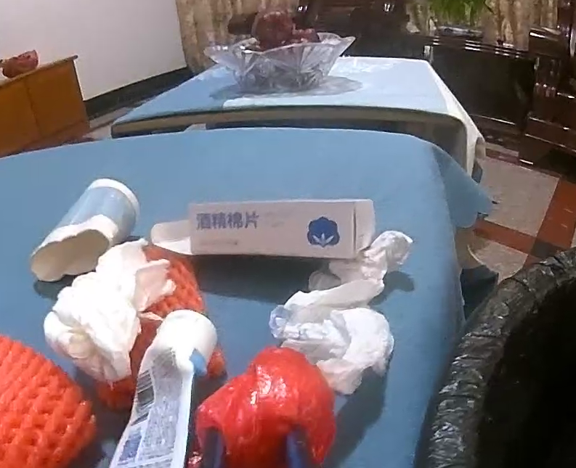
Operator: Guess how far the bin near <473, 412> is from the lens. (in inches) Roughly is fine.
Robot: ~6 inches.
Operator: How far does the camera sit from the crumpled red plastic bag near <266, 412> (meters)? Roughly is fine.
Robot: ~0.11 meters.
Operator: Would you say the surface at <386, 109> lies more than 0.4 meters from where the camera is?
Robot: Yes.
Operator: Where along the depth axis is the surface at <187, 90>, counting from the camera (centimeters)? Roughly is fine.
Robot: ~89 centimeters.
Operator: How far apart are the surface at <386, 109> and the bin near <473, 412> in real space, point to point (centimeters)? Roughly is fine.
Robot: ~55 centimeters.
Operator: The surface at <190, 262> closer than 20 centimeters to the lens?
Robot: No.
